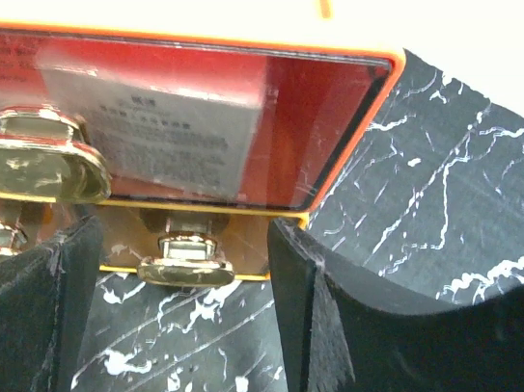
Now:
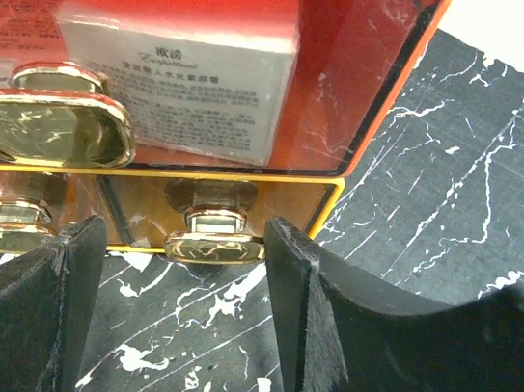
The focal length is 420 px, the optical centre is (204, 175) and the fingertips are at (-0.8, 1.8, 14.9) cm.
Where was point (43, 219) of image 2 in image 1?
[19, 240]
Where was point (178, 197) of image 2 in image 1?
[152, 222]
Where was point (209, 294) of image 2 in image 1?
[190, 299]
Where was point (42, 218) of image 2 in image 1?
[18, 240]
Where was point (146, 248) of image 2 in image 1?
[122, 268]
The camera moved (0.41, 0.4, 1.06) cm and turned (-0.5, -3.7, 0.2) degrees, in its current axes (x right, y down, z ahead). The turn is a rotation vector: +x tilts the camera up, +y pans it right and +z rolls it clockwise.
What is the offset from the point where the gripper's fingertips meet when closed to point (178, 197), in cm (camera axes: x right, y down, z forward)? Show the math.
In image 1: (152, 222)
Lens distortion: too large to triangulate
Depth ≈ 15.0 cm
Right of the camera = (x - centre x) * depth / focal length = (178 - 204) * 15.0 / 420 = -0.9 cm
Down from the camera = (y - centre y) * depth / focal length = (197 - 175) * 15.0 / 420 = 0.8 cm
Offset = (right, down, depth) - fingertips = (-0.9, 0.8, 15.0) - (-0.8, 1.8, 14.9) = (-0.1, -1.0, 0.1) cm
Would the fingertips close on that exact spot? maybe
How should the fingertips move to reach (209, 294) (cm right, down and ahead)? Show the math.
In image 1: (190, 299)
Lens distortion: small
With the camera's turn undone = (190, 299) rotated by (0.5, 3.7, -0.2) degrees = (218, 295)
Shift in x = 218 - 209 = 9 px, too small to triangulate
Depth ≈ 19.2 cm
Right of the camera = (x - centre x) * depth / focal length = (209 - 204) * 19.2 / 420 = 0.2 cm
Down from the camera = (y - centre y) * depth / focal length = (294 - 175) * 19.2 / 420 = 5.4 cm
Offset = (right, down, depth) - fingertips = (0.2, 5.4, 19.2) - (-0.8, 1.8, 14.9) = (1.0, 3.6, 4.3) cm
Would the fingertips close on that exact spot? no
